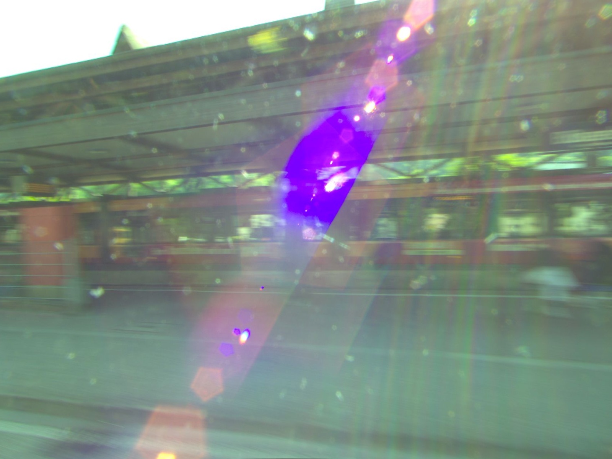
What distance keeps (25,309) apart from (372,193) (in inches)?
448

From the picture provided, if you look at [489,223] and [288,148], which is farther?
[489,223]

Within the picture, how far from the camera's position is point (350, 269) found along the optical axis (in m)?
12.7

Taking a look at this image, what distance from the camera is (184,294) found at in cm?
857

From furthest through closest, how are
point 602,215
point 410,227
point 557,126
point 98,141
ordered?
point 410,227
point 602,215
point 98,141
point 557,126

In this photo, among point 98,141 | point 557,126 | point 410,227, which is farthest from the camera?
point 410,227

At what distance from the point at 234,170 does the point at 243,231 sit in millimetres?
5439

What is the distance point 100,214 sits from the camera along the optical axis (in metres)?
17.7

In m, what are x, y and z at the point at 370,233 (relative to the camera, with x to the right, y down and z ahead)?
(2.44, 0.14, 14.55)

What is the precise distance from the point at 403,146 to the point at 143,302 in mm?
6292

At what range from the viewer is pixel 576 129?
19.6 ft

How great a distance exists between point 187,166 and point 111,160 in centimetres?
175

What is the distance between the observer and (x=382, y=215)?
570 inches

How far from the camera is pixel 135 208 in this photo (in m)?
17.1

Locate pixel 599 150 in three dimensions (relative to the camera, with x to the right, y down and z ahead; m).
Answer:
(4.38, -1.13, 5.88)

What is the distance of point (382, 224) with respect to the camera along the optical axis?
47.6 ft

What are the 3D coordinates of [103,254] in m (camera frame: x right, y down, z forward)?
(-9.88, 1.17, 17.73)

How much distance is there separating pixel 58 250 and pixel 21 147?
1.95 meters

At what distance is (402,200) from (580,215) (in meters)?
7.15

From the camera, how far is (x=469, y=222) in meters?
16.0

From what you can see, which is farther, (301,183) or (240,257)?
(240,257)

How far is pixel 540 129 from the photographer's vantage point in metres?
6.11
